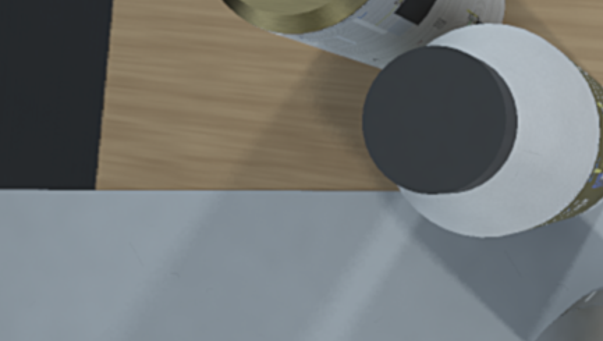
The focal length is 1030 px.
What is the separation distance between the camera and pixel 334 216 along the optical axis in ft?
1.268

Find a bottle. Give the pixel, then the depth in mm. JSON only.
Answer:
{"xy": [479, 127], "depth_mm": 203}

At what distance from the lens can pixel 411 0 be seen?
269mm

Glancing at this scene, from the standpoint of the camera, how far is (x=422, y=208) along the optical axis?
0.824 ft

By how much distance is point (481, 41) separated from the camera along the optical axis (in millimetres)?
238

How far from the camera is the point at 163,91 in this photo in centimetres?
41.5

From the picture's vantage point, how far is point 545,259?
356mm

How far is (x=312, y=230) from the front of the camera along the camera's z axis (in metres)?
0.390

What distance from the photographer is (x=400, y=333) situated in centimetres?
37.6
